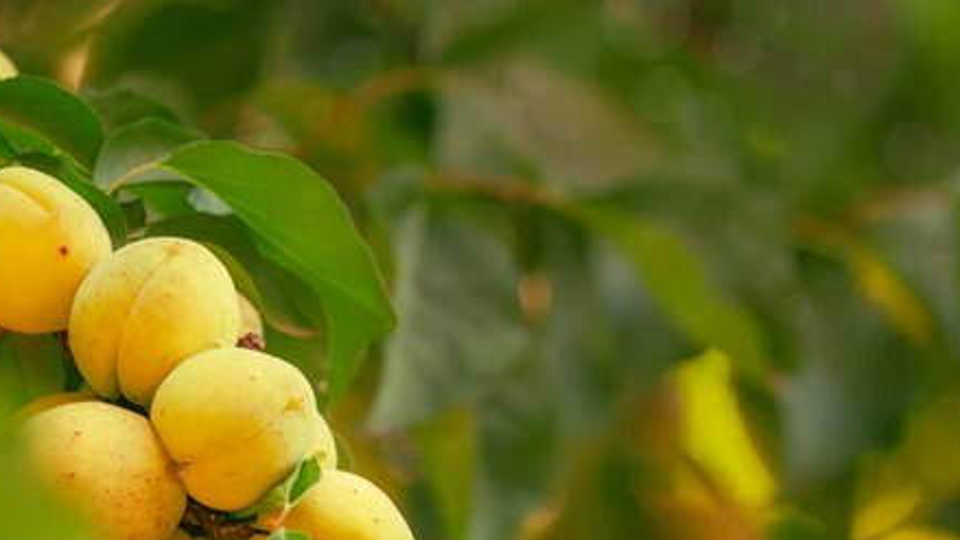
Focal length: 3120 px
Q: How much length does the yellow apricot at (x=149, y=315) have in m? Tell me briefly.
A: Maybe 0.042 meters.
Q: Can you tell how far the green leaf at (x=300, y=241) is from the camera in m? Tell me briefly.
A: About 0.811 meters.
